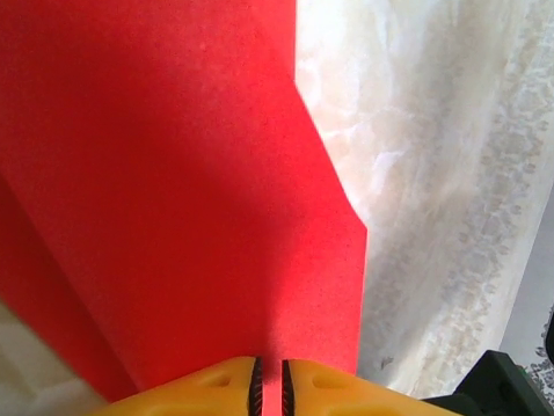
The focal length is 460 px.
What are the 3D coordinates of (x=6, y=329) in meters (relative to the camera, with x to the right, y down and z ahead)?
(-0.037, 0.017, 0.062)

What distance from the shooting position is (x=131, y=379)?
8.1 cm

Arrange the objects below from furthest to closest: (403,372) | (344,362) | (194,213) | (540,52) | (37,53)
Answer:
(540,52)
(403,372)
(344,362)
(194,213)
(37,53)

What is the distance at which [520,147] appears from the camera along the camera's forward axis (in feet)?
1.04

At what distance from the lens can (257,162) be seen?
0.281 ft

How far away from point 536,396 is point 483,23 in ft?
0.47

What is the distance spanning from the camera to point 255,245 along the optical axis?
90 mm

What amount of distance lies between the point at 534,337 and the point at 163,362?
67.0cm

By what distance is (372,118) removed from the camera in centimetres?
13.1

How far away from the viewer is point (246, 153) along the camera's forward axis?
0.08 meters

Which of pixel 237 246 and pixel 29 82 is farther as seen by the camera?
pixel 237 246

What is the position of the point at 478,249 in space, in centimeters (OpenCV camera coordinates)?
(13.1, 2.7, 29.9)

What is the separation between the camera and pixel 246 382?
0.255 ft

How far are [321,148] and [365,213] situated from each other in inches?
2.05

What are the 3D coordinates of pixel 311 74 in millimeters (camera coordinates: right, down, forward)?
(8, -30, 102)

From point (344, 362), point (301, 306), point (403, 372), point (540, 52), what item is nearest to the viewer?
point (301, 306)

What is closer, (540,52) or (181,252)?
(181,252)

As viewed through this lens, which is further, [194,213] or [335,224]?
[335,224]

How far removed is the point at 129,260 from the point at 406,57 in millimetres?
104

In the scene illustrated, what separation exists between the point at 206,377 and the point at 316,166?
4.7 cm

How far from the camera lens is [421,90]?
0.501 ft

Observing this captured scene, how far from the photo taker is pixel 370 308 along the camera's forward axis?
171mm
